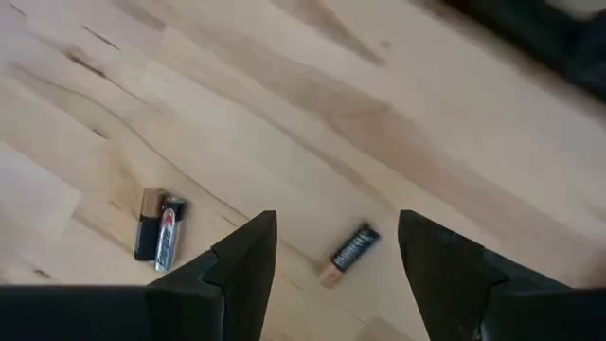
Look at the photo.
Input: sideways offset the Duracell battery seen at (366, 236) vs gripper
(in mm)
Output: Looks like 26 millimeters right.
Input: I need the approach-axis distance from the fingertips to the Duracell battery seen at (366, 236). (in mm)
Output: 68 millimeters forward.
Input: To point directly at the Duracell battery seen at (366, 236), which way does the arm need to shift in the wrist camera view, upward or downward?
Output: Down, as the camera sees it.
